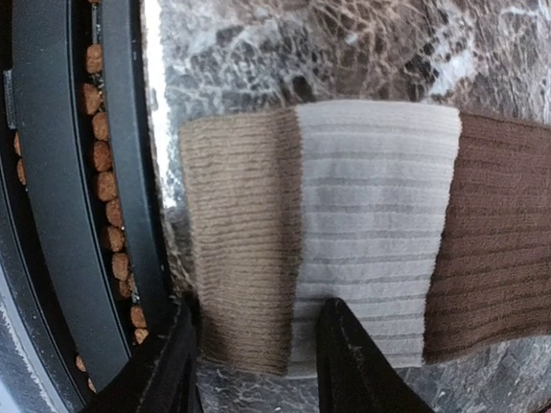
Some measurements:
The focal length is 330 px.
Depth estimate for pixel [171, 204], please. (Unit: centimetres)
Answer:
8.1
Pixel [39, 224] is how far from the camera in centimetres?
Answer:
7.9
Which object, pixel [195, 84] or pixel [92, 374], has more distance to the camera?
Answer:
pixel [92, 374]
